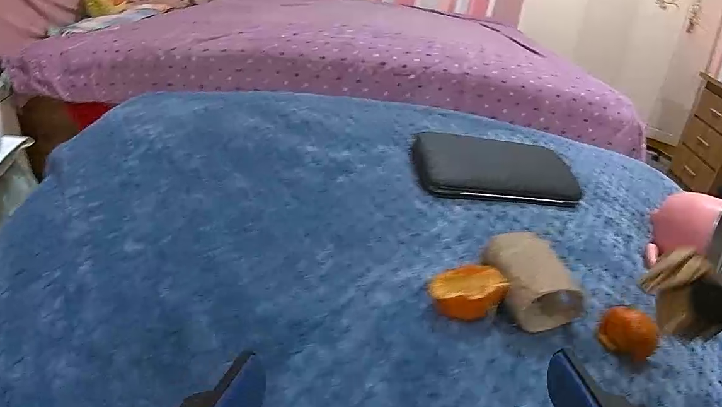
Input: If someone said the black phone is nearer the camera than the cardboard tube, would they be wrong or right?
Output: Wrong
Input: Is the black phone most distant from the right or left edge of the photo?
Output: Left
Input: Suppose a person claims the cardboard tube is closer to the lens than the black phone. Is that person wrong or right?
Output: Right
